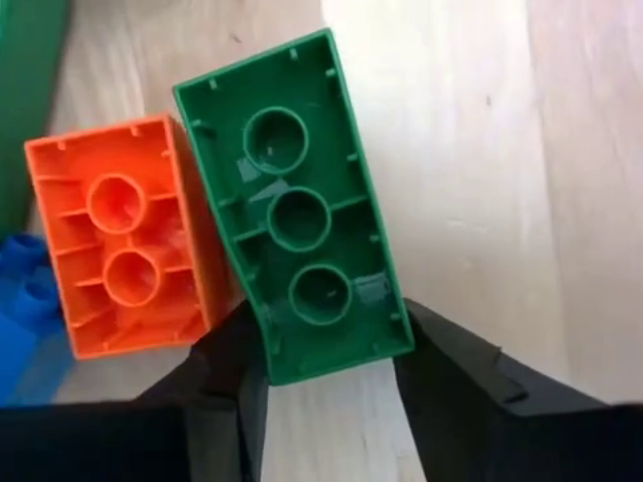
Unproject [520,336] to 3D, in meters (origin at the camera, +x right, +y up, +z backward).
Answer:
(0.050, -0.024, -0.113)

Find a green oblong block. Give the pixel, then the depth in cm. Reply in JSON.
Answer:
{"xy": [294, 221], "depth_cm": 8.6}

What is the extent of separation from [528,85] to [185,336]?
0.097m

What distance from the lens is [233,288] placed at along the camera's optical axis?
4.02 inches

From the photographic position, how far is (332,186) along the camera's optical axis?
8.5 centimetres

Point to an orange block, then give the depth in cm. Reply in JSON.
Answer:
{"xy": [125, 253], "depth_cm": 8.3}

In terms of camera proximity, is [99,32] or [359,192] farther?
[99,32]

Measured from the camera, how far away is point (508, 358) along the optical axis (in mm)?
77

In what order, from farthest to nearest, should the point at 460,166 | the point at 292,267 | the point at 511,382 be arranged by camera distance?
the point at 460,166 → the point at 292,267 → the point at 511,382

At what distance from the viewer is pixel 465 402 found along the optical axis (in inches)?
2.78

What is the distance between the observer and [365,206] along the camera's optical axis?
85mm

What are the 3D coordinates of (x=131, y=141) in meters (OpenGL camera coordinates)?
(-0.038, 0.020, -0.083)

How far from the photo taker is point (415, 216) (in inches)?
4.31

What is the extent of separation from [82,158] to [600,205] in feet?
0.390

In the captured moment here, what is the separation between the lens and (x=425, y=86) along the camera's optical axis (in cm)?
10.6

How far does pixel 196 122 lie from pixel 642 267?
4.36 inches

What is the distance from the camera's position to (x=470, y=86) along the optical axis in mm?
106

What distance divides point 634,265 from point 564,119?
1.58 inches

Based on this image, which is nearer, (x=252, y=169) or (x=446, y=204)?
(x=252, y=169)
